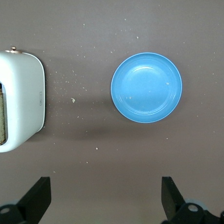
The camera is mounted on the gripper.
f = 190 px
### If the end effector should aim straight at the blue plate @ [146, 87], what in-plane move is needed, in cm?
right 8.9 cm, then up 9.3 cm

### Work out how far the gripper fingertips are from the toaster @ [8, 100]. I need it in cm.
32.5 cm

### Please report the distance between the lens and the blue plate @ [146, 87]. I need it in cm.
54.2 cm

